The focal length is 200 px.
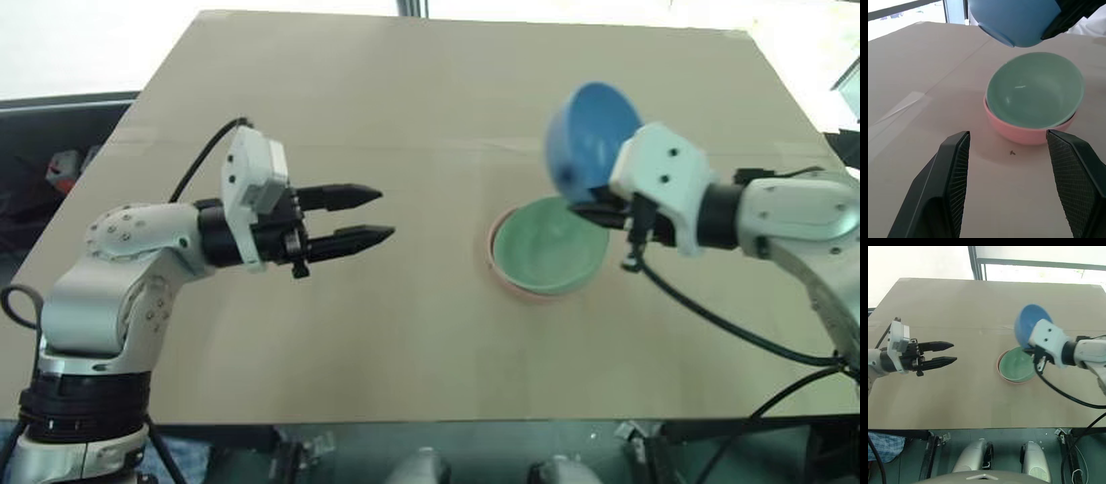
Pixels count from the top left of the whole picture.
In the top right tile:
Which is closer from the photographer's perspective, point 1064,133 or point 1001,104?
point 1064,133

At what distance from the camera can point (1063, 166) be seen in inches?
3.18

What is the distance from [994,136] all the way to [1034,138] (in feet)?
0.229

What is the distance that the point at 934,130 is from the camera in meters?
0.317

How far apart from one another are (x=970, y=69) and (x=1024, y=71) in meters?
0.188

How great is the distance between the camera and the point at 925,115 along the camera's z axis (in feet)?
1.136

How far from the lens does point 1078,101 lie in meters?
0.250

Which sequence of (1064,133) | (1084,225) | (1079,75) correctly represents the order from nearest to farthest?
(1084,225) < (1064,133) < (1079,75)

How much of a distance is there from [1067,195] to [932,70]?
0.460 metres

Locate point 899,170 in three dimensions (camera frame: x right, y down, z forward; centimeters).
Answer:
(-11.8, 6.9, 26.3)

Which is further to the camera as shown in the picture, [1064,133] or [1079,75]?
[1079,75]

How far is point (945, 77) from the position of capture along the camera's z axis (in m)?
0.446

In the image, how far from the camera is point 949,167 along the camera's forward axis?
67 mm

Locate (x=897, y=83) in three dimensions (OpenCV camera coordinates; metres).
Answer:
(-0.199, -0.077, 0.435)

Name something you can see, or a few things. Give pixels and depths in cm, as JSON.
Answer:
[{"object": "salmon-pink bowl", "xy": [1028, 133], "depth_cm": 24.0}]

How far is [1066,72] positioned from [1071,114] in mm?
77

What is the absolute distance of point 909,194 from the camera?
0.062 meters

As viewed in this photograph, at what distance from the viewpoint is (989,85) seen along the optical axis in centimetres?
29.4
